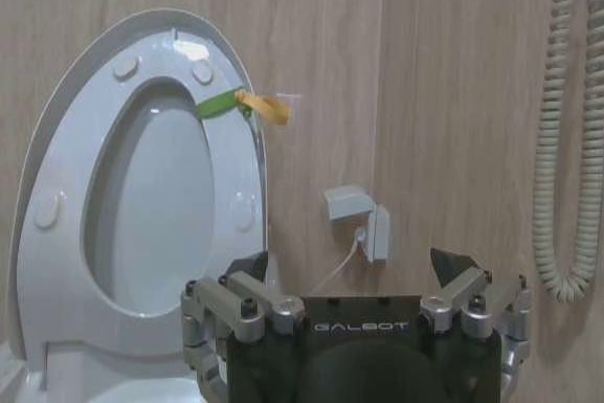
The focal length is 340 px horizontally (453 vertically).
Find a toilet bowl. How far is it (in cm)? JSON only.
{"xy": [140, 203], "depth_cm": 60.6}
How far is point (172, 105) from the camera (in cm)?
62.9
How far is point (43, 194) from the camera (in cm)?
52.5
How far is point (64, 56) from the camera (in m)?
0.81
